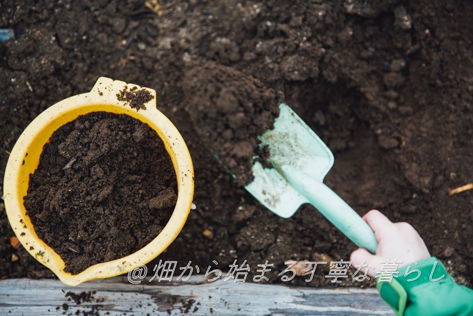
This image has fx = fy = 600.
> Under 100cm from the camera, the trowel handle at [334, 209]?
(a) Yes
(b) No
a
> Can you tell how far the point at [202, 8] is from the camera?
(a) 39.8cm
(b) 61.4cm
b
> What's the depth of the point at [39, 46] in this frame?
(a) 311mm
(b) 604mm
b
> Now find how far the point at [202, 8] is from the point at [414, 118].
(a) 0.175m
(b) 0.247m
b
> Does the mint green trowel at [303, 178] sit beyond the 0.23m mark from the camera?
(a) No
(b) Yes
b
